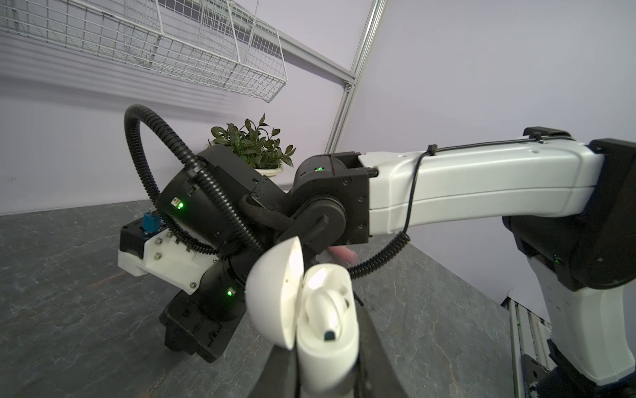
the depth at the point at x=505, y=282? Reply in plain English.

Roughly 64.4 centimetres from the viewpoint.

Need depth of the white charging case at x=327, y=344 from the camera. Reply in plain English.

Approximately 6.7 centimetres.

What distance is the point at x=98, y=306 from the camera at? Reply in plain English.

Maybe 28.0 centimetres.

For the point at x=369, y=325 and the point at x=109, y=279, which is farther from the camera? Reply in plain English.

The point at x=109, y=279 sits farther back.

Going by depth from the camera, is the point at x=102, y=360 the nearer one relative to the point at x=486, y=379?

yes

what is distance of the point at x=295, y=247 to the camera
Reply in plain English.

About 8.7 centimetres from the camera.

